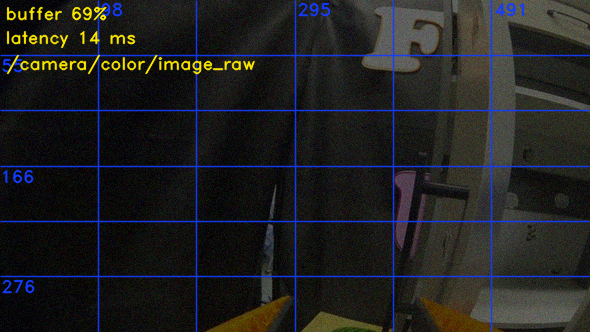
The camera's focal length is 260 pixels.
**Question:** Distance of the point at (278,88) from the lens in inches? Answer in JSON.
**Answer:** {"value_in": 31}

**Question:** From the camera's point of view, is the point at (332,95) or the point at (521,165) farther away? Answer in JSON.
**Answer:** {"value": "point at (332,95)"}

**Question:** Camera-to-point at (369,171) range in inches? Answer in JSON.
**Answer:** {"value_in": 29}

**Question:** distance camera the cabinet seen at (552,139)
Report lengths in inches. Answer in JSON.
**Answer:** {"value_in": 16}

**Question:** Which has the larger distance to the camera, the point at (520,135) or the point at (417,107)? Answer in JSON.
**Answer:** {"value": "point at (417,107)"}

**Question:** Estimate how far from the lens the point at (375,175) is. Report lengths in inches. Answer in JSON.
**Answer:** {"value_in": 28}

